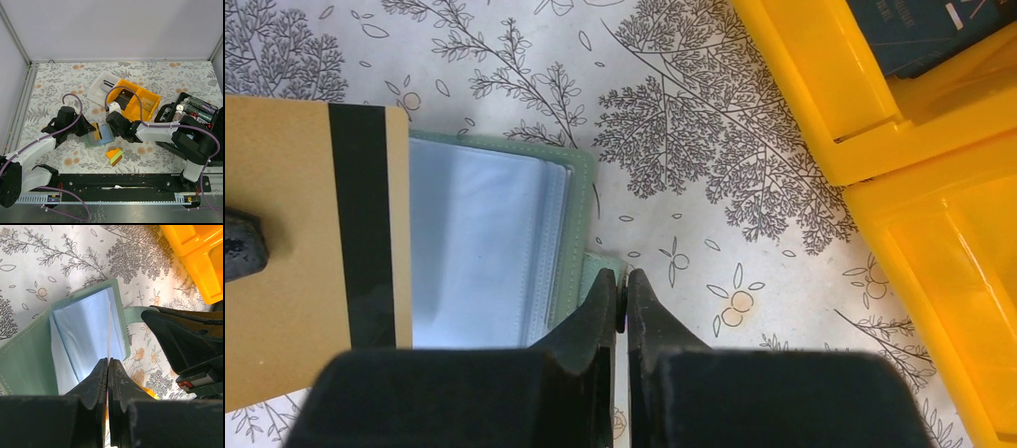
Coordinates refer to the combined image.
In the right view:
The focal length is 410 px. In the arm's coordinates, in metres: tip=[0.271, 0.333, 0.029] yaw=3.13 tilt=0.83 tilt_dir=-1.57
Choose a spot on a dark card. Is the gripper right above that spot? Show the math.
Dark card: at (936, 28)
Spot straight below the gripper: (624, 269)
Gap right in the picture ≈ 0.124 m
Gap up in the picture ≈ 0.096 m
Picture right, in the arm's axes = (cos(yaw), sin(yaw)) = (cos(3.13), sin(3.13)) = (-1.000, 0.012)
Picture up, in the arm's axes = (-sin(yaw), cos(yaw)) = (-0.012, -1.000)
Move = gap right × picture right + gap up × picture up = 0.124 × (-1.000, 0.012) + 0.096 × (-0.012, -1.000) = (-0.125, -0.095) m
Target = tip + move = (0.271, 0.333) + (-0.125, -0.095) = (0.146, 0.238) m
Distance to move = √((-0.125)² + (-0.095)²) = 0.157 m
Lined up (within 0.02 m)? 0.157 ≥ 0.02, so no
